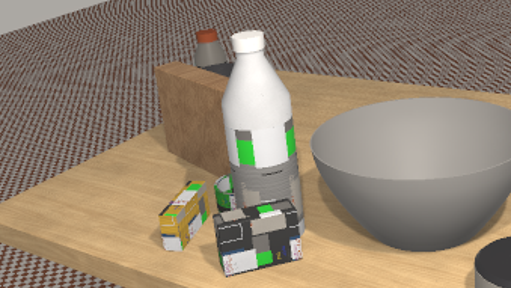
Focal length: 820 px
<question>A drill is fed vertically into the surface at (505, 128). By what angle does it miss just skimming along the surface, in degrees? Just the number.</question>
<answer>18</answer>
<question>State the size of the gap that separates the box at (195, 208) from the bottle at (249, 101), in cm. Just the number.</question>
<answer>4.6</answer>
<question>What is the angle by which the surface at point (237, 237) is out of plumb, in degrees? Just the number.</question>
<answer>0</answer>
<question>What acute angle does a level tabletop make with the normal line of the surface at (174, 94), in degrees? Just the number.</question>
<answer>0</answer>
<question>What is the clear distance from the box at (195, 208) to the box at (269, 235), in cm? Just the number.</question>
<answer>5.0</answer>
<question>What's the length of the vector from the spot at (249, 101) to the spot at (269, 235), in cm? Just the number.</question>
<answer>12.5</answer>
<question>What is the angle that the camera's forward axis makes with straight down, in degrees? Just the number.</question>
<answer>69</answer>
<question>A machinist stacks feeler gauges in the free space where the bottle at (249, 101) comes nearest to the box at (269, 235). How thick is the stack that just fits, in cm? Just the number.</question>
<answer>0.8</answer>
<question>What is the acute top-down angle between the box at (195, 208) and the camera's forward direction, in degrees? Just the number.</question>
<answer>21</answer>
